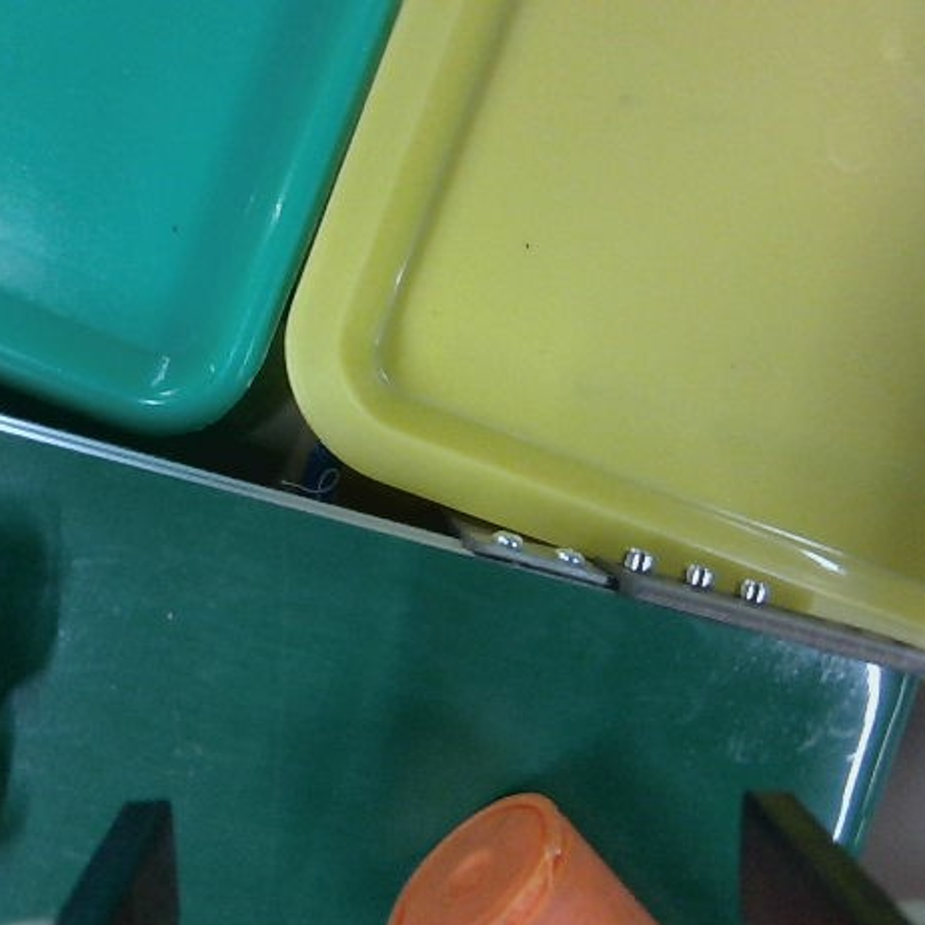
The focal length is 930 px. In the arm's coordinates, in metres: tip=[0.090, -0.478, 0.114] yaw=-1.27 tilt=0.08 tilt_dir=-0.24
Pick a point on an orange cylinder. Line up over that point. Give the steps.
Orange cylinder: pixel (513, 889)
Going straight down, the gripper lands at: (427, 729)
Gap right in the image ≈ 0.013 m
Gap up in the image ≈ -0.022 m
Image right, in the arm's axes = (cos(yaw), sin(yaw)) = (cos(-1.27), sin(-1.27)) = (0.296, -0.955)
Image up, in the arm's axes = (-sin(yaw), cos(yaw)) = (0.955, 0.296)
Move = gap right × image right + gap up × image up = 0.013 × (0.296, -0.955) + (-0.022) × (0.955, 0.296) = (-0.017, -0.019) m
Target = tip + move = (0.090, -0.478) + (-0.017, -0.019) = (0.073, -0.497) m
Length of the move = √((-0.017)² + (-0.019)²) = 0.025 m
Already lined up (within 0.02 m)? 0.025 ≥ 0.02, so no
